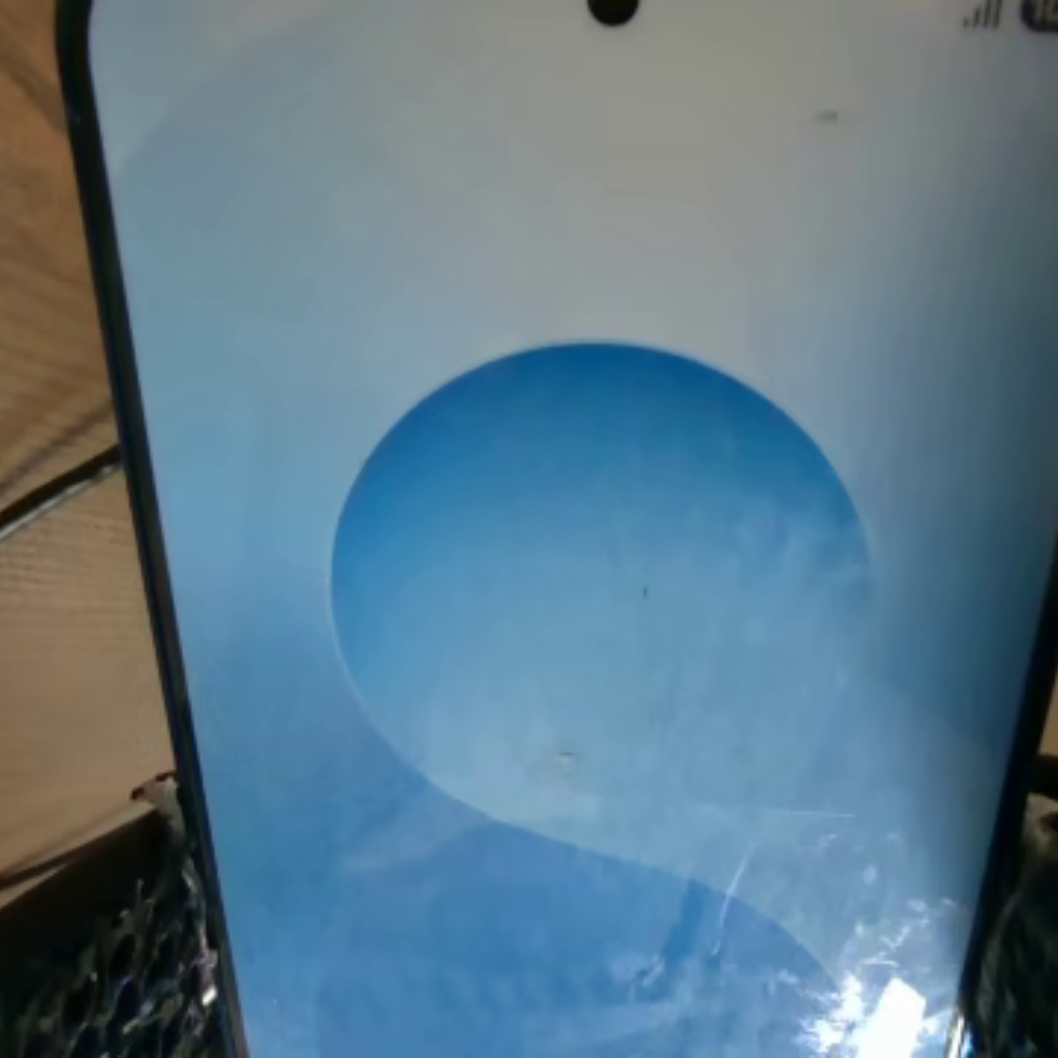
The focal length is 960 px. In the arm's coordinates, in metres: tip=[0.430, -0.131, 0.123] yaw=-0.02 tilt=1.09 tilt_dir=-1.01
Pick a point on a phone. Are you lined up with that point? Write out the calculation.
Phone: pixel (603, 589)
Where the gripper would land if it went straight down: (599, 867)
Error right in the image ≈ 0.018 m
Error up in the image ≈ 0.023 m
Image right, in the arm's axes = (cos(yaw), sin(yaw)) = (cos(-0.02), sin(-0.02)) = (1.000, -0.020)
Image up, in the arm's axes = (-sin(yaw), cos(yaw)) = (0.020, 1.000)
Move = error right × image right + error up × image up = 0.018 × (1.000, -0.020) + 0.023 × (0.020, 1.000) = (0.018, 0.023) m
Goal = tip + move = (0.430, -0.131) + (0.018, 0.023) = (0.448, -0.108) m
Distance to move = √(0.018² + 0.023²) = 0.029 m
Lined up (within 0.02 m)? 0.029 ≥ 0.02, so no
